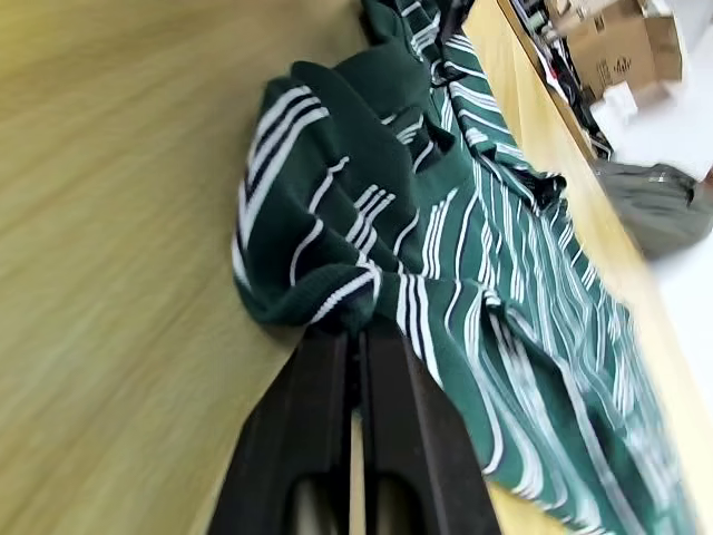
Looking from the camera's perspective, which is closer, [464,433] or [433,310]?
[464,433]

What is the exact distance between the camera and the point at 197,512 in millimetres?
61

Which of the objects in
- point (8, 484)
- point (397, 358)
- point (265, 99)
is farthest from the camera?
point (265, 99)

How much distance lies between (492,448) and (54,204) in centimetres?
13.5

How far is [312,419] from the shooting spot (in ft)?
0.201

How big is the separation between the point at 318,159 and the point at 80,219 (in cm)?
6.3

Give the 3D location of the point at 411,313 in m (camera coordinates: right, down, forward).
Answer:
(0.018, 0.008, 0.111)

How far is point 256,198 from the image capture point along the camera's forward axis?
0.085m

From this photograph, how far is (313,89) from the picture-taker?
0.340 ft

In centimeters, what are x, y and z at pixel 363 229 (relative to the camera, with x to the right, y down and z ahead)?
(0.2, -2.0, 11.0)

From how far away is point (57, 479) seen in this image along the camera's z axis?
50 millimetres

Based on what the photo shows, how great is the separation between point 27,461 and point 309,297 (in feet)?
0.179

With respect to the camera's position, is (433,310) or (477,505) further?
(433,310)

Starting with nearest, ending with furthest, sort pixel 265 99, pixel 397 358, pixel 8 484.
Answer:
pixel 8 484
pixel 397 358
pixel 265 99

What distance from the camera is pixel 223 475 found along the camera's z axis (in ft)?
0.215

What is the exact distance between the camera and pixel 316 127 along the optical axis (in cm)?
10.3

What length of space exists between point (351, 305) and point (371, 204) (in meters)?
0.049

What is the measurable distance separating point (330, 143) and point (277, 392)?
78 mm

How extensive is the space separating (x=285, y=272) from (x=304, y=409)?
0.121 feet

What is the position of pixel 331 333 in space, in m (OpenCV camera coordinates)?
(-0.006, 0.011, 0.082)

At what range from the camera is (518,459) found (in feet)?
0.414

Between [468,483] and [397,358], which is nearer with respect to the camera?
[468,483]

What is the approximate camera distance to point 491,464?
0.377 feet
